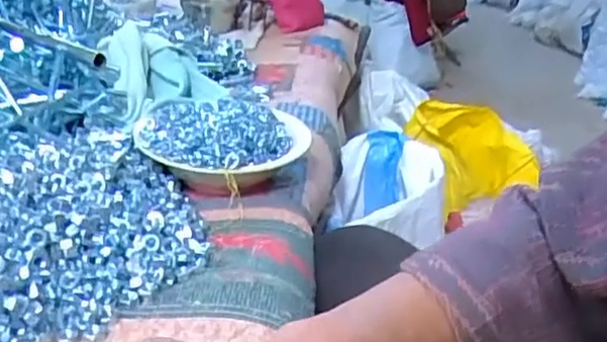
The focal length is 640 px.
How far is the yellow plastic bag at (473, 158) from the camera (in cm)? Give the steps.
Endpoints: (428, 99), (475, 200)
Physical span ≈ 22.2 cm
Span in pixels = sqrt((475 - 428)^2 + (200 - 99)^2) = 111 px
Distance = focal length * physical span / span in pixels = 640 * 22.2 / 111 = 128.0 cm
